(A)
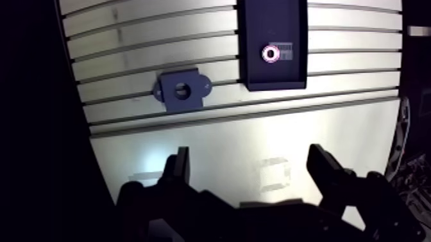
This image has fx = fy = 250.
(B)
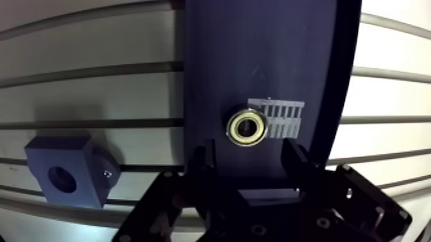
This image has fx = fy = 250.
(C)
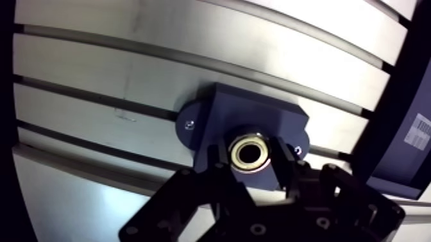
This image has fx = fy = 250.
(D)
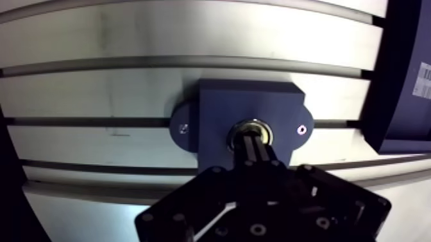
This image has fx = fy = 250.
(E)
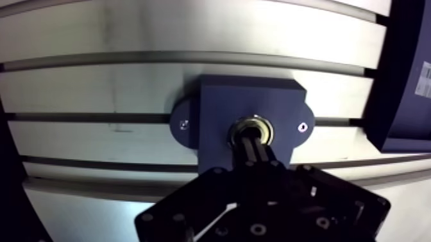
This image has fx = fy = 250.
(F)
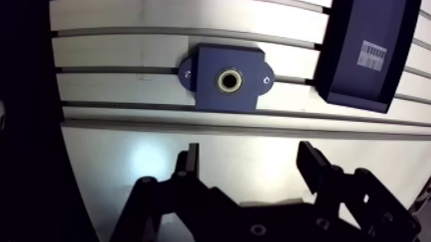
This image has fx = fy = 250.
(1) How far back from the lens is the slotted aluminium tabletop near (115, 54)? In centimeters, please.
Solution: Somewhere near 28.0 cm.
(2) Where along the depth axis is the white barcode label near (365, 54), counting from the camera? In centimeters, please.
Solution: About 28.2 cm.
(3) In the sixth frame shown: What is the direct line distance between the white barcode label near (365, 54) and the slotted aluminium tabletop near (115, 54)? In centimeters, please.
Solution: approx 33.4 cm
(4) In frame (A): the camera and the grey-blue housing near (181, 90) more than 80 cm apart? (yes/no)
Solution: no
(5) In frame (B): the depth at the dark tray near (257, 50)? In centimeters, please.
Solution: 18.1 cm from the camera.
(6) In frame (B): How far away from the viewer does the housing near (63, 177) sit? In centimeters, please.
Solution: I'd say 22.4 cm.
